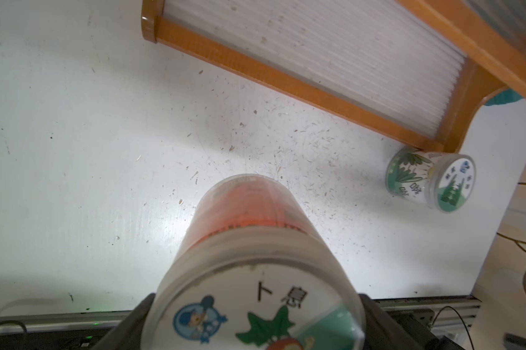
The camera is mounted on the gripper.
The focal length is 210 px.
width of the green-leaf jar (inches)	3.0
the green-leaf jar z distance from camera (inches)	11.8
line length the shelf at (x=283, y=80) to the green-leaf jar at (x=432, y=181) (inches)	9.9
